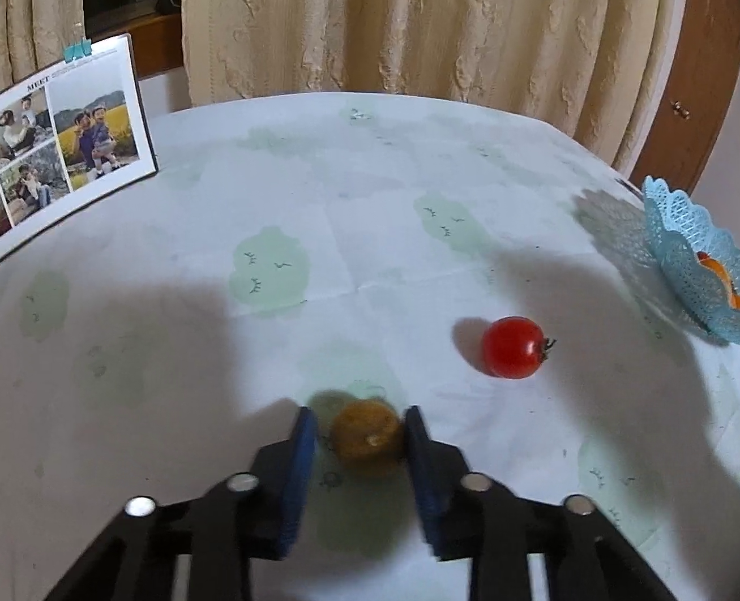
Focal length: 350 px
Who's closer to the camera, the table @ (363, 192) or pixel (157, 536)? Pretty sure it's pixel (157, 536).
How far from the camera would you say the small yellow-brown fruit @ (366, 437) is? Maybe 10.7 centimetres.
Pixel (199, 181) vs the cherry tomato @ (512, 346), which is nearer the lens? That would be the cherry tomato @ (512, 346).
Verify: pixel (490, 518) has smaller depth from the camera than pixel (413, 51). Yes.
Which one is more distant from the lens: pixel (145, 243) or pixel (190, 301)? Pixel (145, 243), by depth.
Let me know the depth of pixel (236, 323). Pixel (236, 323) sits about 15.4 centimetres away.
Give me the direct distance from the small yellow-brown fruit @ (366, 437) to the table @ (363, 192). Looks like 18.2 centimetres.
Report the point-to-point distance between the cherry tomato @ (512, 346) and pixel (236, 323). Best guess: 12.3 centimetres.
